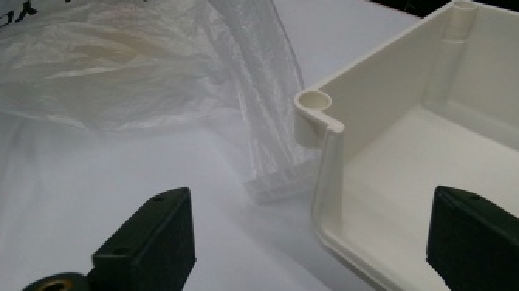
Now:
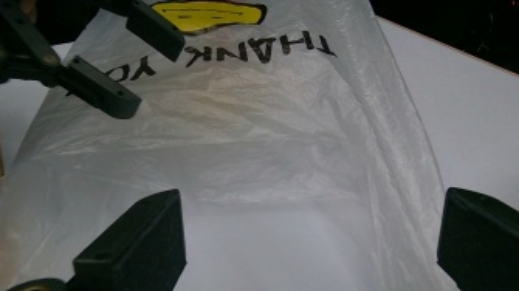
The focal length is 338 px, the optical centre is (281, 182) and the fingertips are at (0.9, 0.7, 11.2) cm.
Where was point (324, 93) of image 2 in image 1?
[199, 22]
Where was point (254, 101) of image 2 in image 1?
[134, 30]
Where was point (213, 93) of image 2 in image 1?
[93, 24]
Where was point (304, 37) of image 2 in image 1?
out of view
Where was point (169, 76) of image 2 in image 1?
[50, 13]
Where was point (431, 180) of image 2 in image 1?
[293, 84]
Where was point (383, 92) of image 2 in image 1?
[257, 20]
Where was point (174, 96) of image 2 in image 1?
[55, 29]
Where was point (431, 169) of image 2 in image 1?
[294, 76]
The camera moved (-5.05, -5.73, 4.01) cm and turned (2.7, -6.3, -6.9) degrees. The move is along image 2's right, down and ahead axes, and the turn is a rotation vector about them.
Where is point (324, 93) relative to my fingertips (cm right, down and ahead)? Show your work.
Match in image 1: (199, 22)
Lens distortion: small
With the camera's turn undone = (199, 22) rotated by (-2.7, 6.3, 6.9) degrees = (257, 37)
Parallax in x = 257 − 324 = -67 px
Pixels from centre = 257 − 281 = -24 px
Depth = (focal length × move right − pixels from centre × move ahead) ÷ parallax = (338 × (-5.05) − (-24) × 4.01) ÷ (-67) = (-1706.9 − (-96.24)) ÷ (-67) = -1610.66 ÷ (-67) = 24.0 cm
Right of the camera = (x − centre x) × depth ÷ focal length = (324 − 281) × 24.0 ÷ 338 = 3.1 cm
Down from the camera = (y − centre y) × depth ÷ focal length = (93 − 182) × 24.0 ÷ 338 = -6.3 cm
Offset = (right, down, depth) − fingertips = (3.1, -6.3, 24.0) − (0.9, 0.7, 11.2) = (2.2, -7.0, 12.8) cm
Is that point where the fingertips would close? no
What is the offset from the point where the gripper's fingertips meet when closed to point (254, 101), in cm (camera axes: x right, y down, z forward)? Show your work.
Match in image 1: (134, 30)
Lens distortion: small
With the camera's turn undone = (134, 30) rotated by (-2.7, 6.3, 6.9) degrees = (196, 41)
Parallax in y = 41 − 101 = -60 px
Pixels from centre = 41 − 182 = -141 px
Depth = (focal length × move down − pixels from centre × move ahead) ÷ parallax = (338 × (-5.73) − (-141) × 4.01) ÷ (-60) = (-1936.74 − (-565.41)) ÷ (-60) = -1371.33 ÷ (-60) = 22.9 cm
Right of the camera = (x − centre x) × depth ÷ focal length = (254 − 281) × 22.9 ÷ 338 = -1.8 cm
Down from the camera = (y − centre y) × depth ÷ focal length = (101 − 182) × 22.9 ÷ 338 = -5.5 cm
Offset = (right, down, depth) − fingertips = (-1.8, -5.5, 22.9) − (0.9, 0.7, 11.2) = (-2.7, -6.2, 11.7) cm
Is that point where the fingertips would close? no
